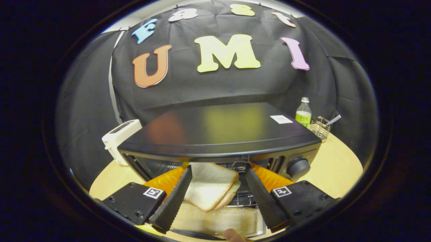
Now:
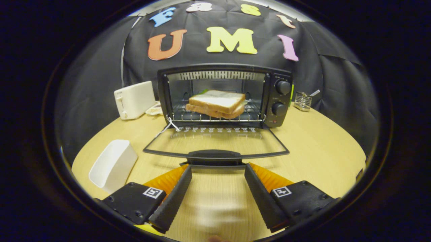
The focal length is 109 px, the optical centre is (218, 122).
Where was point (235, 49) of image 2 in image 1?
[233, 64]
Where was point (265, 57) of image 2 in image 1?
[271, 71]
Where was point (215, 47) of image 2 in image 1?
[207, 65]
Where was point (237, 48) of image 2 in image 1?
[235, 62]
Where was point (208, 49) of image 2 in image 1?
[199, 68]
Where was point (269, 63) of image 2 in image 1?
[277, 77]
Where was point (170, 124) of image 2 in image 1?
hidden
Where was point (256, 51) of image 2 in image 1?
[258, 64]
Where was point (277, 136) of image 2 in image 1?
hidden
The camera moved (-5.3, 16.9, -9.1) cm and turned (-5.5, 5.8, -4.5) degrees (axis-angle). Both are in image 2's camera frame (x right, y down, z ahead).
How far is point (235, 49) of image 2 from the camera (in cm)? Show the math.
In image 1: (233, 64)
Lens distortion: too large to triangulate
Depth ≈ 55.1 cm
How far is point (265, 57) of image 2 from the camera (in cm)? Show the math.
In image 1: (271, 71)
Lens distortion: too large to triangulate
Depth ≈ 56.4 cm
